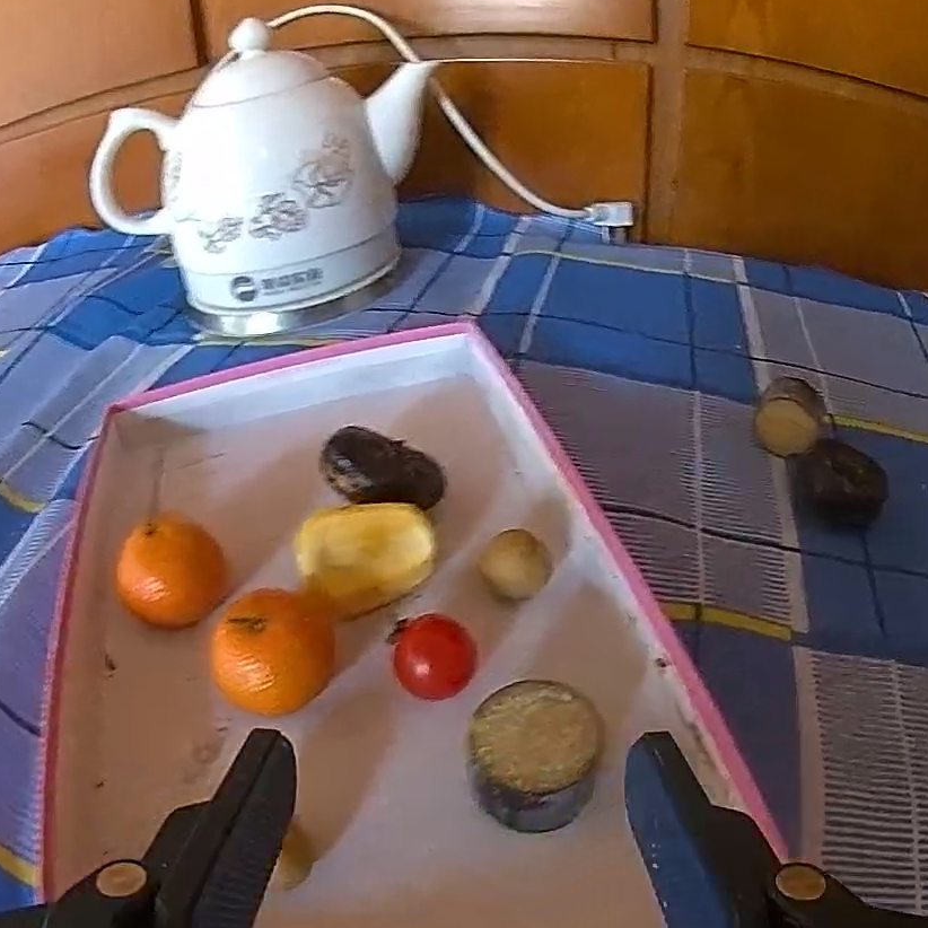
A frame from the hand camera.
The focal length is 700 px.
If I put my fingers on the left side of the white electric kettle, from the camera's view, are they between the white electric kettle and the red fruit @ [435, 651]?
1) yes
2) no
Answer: 2
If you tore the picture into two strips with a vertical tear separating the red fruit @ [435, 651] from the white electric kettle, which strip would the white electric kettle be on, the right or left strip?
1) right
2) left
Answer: 2
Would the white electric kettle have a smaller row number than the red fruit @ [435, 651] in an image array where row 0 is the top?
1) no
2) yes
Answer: 2
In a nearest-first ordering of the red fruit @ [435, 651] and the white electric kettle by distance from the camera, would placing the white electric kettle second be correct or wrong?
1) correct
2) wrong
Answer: 1
